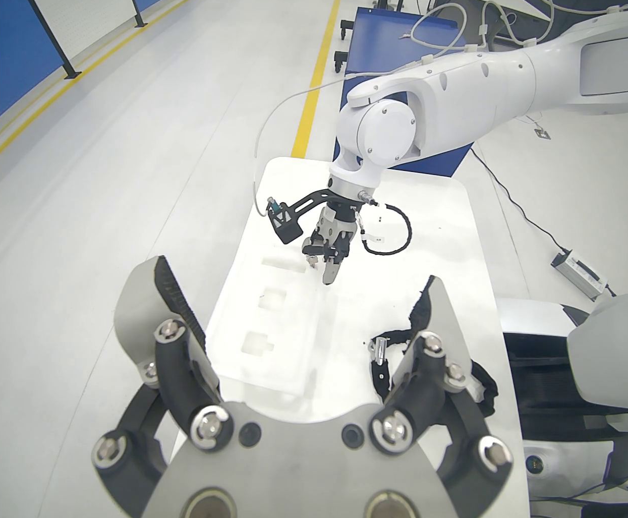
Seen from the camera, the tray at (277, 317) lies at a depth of 458 millimeters.
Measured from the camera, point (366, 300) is 522 millimeters away.
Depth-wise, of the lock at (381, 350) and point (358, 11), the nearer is the lock at (381, 350).
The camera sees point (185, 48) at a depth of 2519 millimeters.
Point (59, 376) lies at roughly 877 millimeters from the camera.
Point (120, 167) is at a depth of 1530 millimeters.
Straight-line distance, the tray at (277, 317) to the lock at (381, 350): 201 millimeters.
